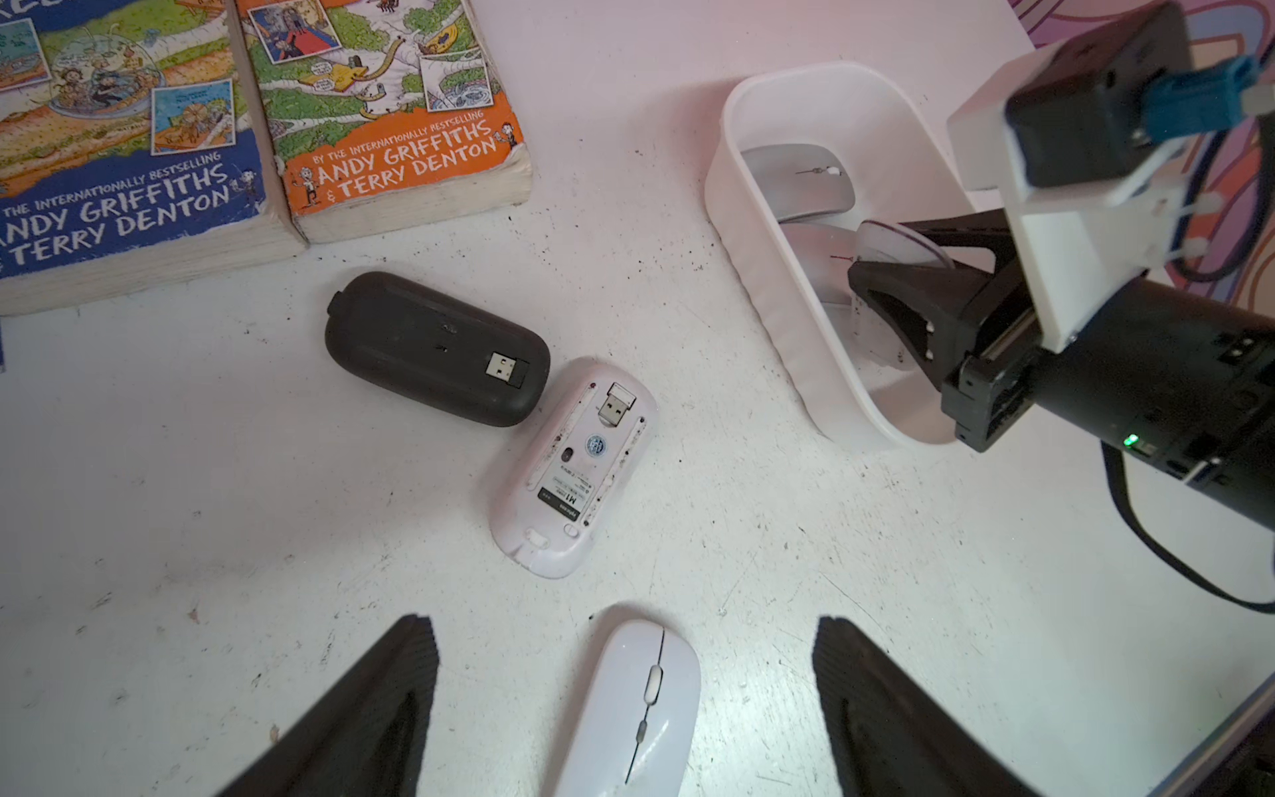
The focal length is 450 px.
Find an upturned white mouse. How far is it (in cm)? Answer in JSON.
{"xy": [573, 469], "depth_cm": 23.3}
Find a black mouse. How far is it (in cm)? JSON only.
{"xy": [434, 347], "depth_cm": 23.2}
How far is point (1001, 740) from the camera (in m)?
0.276
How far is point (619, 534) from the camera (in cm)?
25.5
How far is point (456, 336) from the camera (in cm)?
23.6
